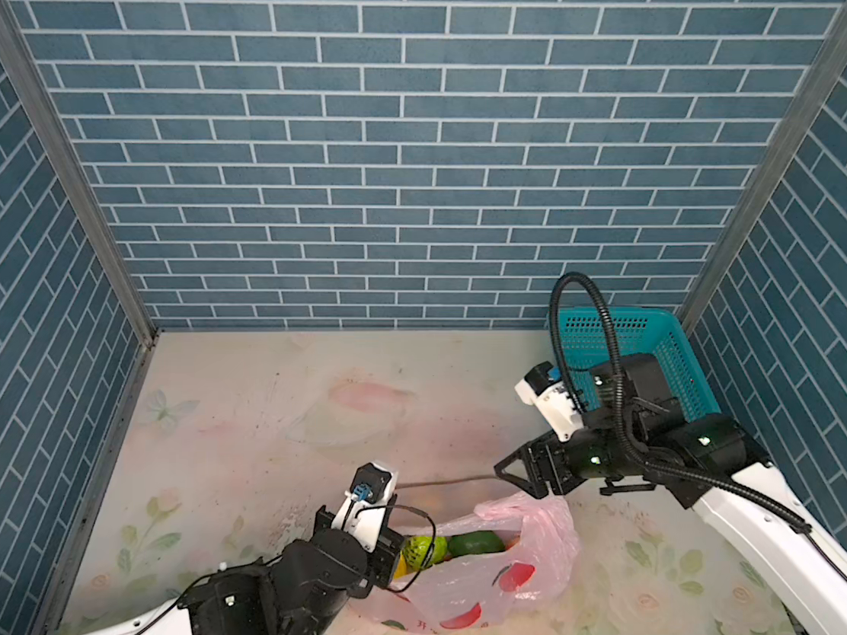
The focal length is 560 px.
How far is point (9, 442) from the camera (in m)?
0.819
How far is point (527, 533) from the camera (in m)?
0.785
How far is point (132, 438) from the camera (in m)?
1.071
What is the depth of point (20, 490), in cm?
85.0
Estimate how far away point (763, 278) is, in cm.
100.7
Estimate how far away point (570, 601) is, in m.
0.869
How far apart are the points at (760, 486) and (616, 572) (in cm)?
47.5
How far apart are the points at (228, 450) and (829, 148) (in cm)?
111.1
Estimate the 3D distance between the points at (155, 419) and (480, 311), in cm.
71.2
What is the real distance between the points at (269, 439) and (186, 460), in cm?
15.3
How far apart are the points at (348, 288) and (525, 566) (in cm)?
68.8
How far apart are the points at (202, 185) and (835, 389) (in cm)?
108.1
